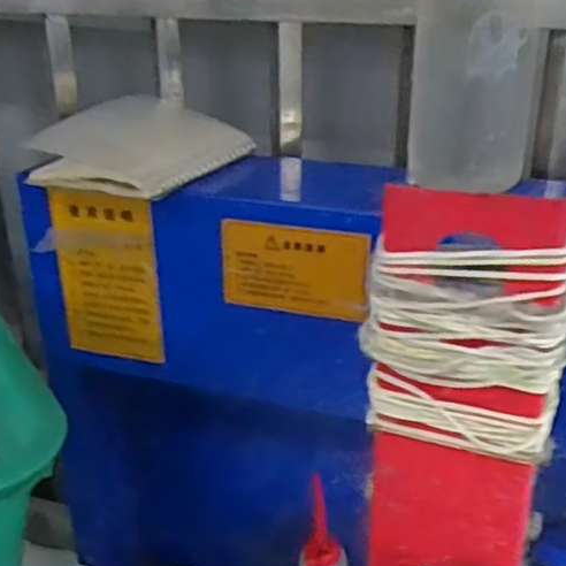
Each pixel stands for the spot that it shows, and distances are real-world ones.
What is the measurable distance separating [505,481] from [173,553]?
51.7 cm

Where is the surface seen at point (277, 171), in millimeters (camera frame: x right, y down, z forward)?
(-4, -88, 579)

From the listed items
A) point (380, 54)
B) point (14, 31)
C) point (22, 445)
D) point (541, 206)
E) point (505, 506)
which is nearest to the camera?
point (541, 206)

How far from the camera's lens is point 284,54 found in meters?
0.546

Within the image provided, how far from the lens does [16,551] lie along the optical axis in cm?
42.0

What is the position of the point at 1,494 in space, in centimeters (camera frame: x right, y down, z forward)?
(-14.4, 10.8, 37.4)

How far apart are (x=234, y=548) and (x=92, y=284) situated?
345 millimetres

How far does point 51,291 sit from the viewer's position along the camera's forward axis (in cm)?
53.5

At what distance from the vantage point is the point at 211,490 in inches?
28.26

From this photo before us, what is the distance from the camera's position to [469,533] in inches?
10.68

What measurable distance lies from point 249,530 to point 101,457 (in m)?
0.186

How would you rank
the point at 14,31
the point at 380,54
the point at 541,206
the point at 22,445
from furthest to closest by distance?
the point at 14,31
the point at 380,54
the point at 22,445
the point at 541,206

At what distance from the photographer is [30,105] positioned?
2.398 feet

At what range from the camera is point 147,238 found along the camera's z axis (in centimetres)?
51.2

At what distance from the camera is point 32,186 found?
50.9cm

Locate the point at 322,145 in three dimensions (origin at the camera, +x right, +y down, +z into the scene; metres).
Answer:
(0.036, -0.125, 0.661)

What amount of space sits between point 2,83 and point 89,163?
0.281 meters

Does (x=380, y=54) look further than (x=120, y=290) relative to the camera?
Yes

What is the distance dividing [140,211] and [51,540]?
1.398ft

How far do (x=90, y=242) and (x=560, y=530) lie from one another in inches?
17.15

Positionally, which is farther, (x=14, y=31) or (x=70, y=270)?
(x=14, y=31)

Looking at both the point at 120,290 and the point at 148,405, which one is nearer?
the point at 120,290

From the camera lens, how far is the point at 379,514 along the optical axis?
284 mm
